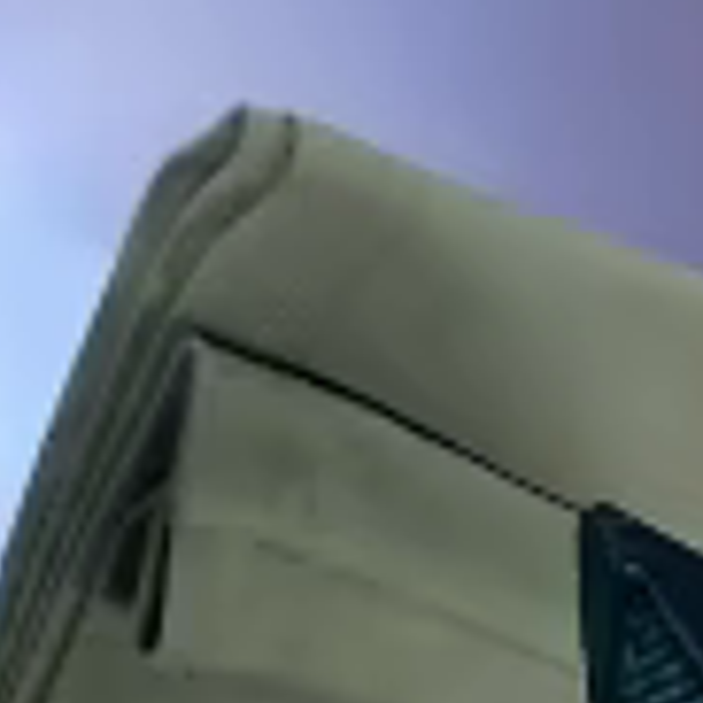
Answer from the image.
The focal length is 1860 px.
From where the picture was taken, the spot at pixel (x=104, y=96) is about 28.1 centimeters away.
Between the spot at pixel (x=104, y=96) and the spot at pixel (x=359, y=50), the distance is 4.2 centimeters.
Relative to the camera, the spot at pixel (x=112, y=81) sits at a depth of 28.1 centimeters.
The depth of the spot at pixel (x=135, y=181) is 28.6 centimeters.
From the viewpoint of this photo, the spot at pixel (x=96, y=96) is 28.1 centimeters away.
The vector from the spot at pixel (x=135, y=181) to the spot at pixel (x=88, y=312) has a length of 2.2 centimeters.
